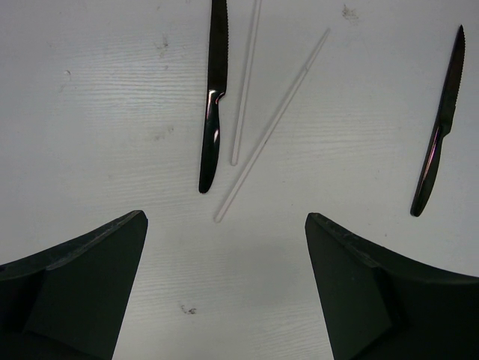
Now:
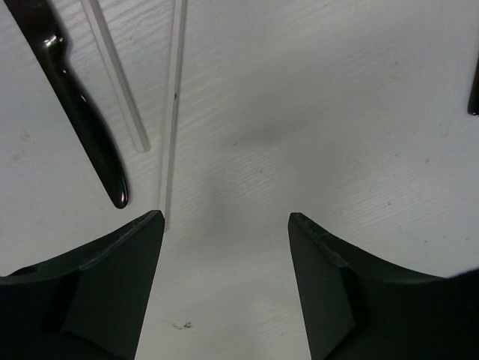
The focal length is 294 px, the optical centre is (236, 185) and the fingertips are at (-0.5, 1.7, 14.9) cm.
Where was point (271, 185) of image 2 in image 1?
[295, 217]
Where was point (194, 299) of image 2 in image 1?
[209, 287]
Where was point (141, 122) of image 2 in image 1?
[238, 148]
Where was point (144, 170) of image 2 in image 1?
[226, 176]
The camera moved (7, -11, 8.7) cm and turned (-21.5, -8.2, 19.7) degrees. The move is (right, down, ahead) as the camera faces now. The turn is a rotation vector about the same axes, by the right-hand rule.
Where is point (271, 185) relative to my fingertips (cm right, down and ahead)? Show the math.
Match in image 1: (295, 217)
Lens distortion: small
With the camera's turn undone = (295, 217) rotated by (21.5, 8.2, -19.7) degrees = (332, 74)
Disparity in y = 74 - 185 = -111 px
Pixels from centre = 74 - 185 = -111 px
Depth = (focal length · move down - pixels from centre · move ahead) / disparity = (294 · (-11) - (-111) · 8.7) / (-111) = (-3234 - (-965.7)) / (-111) = -2268.3 / (-111) = 20.4 cm
Right of the camera = (x - centre x) · depth / focal length = (271 - 236) · 20.4 / 294 = 2.4 cm
Down from the camera = (y - centre y) · depth / focal length = (185 - 185) · 20.4 / 294 = 0.0 cm
Offset = (right, down, depth) - fingertips = (2.4, 0.0, 20.4) - (-0.5, 1.7, 14.9) = (2.9, -1.7, 5.5) cm
Is that point where the fingertips would close? no
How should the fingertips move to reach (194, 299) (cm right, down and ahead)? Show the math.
Match in image 1: (209, 287)
Lens distortion: small
With the camera's turn undone = (209, 287) rotated by (21.5, 8.2, -19.7) degrees = (267, 171)
Disparity in y = 171 - 299 = -128 px
Pixels from centre = 171 - 185 = -14 px
Depth = (focal length · move down - pixels from centre · move ahead) / disparity = (294 · (-11) - (-14) · 8.7) / (-128) = (-3234 - (-121.8)) / (-128) = -3112.2 / (-128) = 24.3 cm
Right of the camera = (x - centre x) · depth / focal length = (194 - 236) · 24.3 / 294 = -3.5 cm
Down from the camera = (y - centre y) · depth / focal length = (299 - 185) · 24.3 / 294 = 9.4 cm
Offset = (right, down, depth) - fingertips = (-3.5, 9.4, 24.3) - (-0.5, 1.7, 14.9) = (-3.0, 7.7, 9.4) cm
Is that point where the fingertips would close? no
